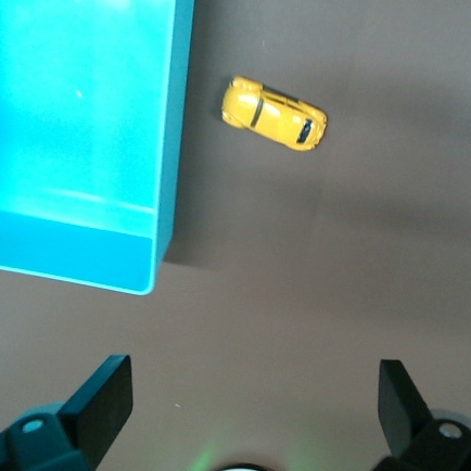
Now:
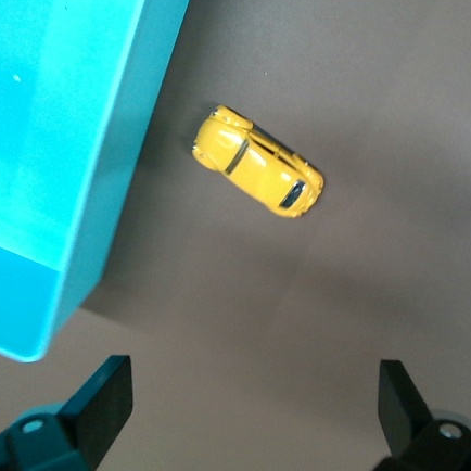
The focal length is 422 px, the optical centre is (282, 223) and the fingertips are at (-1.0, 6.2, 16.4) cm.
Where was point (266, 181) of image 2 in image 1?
[283, 125]
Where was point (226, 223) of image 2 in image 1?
[259, 167]
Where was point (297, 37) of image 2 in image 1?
[281, 9]
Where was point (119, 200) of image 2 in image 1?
[175, 170]
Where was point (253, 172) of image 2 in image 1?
[271, 121]
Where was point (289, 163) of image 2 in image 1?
[296, 108]
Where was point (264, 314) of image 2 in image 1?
[302, 234]
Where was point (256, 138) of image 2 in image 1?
[268, 94]
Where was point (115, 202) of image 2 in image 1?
[173, 172]
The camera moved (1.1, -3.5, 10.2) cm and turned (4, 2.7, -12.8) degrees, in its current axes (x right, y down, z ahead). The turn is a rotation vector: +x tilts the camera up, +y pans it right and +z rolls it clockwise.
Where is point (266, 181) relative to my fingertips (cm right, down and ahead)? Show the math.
Same point in image 1: (283, 125)
Lens distortion: small
Without the rotation = (283, 125) rotated by (-4, -2.7, 12.8) degrees = (282, 156)
Shift in y = 156 - 181 = -25 px
Pixels from centre = 156 - 223 = -67 px
Depth = (focal length * move down - pixels from centre * move ahead) / shift = (422 * (-3.5) - (-67) * 10.2) / (-25) = (-1477 - (-683.4)) / (-25) = -793.6 / (-25) = 31.7 cm
Right of the camera = (x - centre x) * depth / focal length = (266 - 282) * 31.7 / 422 = -1.2 cm
Down from the camera = (y - centre y) * depth / focal length = (181 - 223) * 31.7 / 422 = -3.2 cm
From the fingertips = (right, down, depth) - fingertips = (-1.2, -3.2, 31.7) - (-1.0, 6.2, 16.4) = (-0.2, -9.4, 15.3) cm
Would the fingertips close on that exact spot? no
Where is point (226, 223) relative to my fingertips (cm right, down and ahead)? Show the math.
Same point in image 1: (259, 167)
Lens distortion: small
Without the rotation = (259, 167) rotated by (-4, -2.7, 12.8) degrees = (249, 191)
Shift in y = 191 - 223 = -32 px
Pixels from centre = 191 - 223 = -32 px
Depth = (focal length * move down - pixels from centre * move ahead) / shift = (422 * (-3.5) - (-32) * 10.2) / (-32) = (-1477 - (-326.4)) / (-32) = -1150.6 / (-32) = 36.0 cm
Right of the camera = (x - centre x) * depth / focal length = (226 - 282) * 36.0 / 422 = -4.8 cm
Down from the camera = (y - centre y) * depth / focal length = (223 - 223) * 36.0 / 422 = 0.0 cm
From the fingertips = (right, down, depth) - fingertips = (-4.8, 0.0, 36.0) - (-1.0, 6.2, 16.4) = (-3.8, -6.2, 19.6) cm
Would the fingertips close on that exact spot? no
